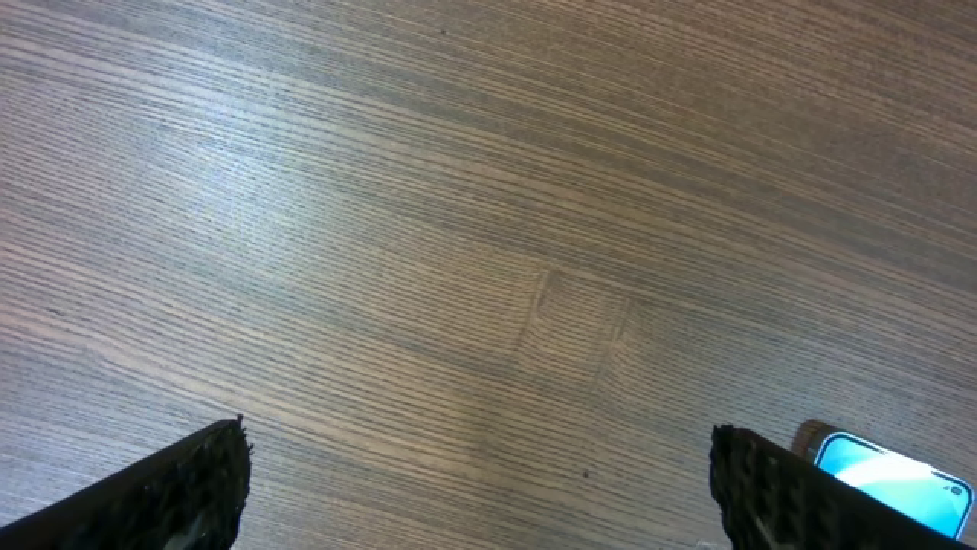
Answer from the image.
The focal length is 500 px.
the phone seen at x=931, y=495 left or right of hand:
right
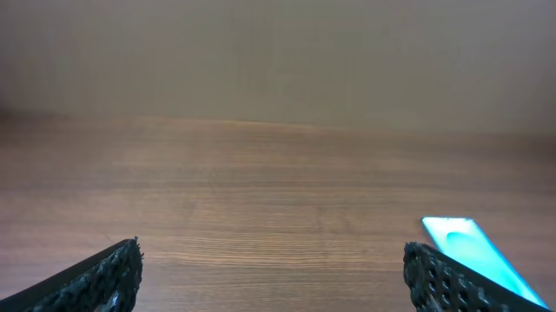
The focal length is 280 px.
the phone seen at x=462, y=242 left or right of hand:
right
